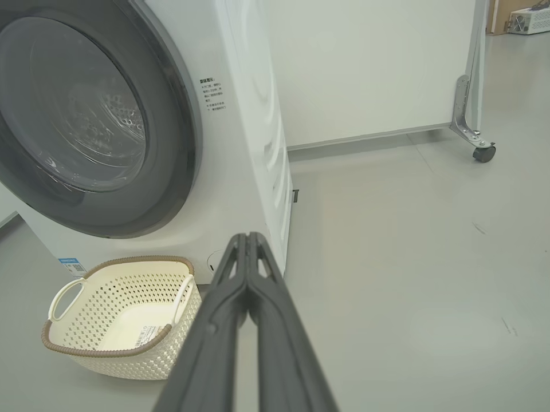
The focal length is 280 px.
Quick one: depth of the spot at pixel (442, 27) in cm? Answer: It's 92.6 cm away.
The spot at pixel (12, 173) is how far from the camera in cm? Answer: Roughly 50.5 cm from the viewpoint.
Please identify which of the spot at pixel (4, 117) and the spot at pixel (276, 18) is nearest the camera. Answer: The spot at pixel (4, 117) is closest.
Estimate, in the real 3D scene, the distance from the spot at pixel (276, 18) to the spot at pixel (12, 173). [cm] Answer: Roughly 85.9 cm.
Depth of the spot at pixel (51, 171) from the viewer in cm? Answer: I'd say 53.5 cm.
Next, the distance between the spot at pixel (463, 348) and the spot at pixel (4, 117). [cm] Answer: About 92.1 cm, straight-line.
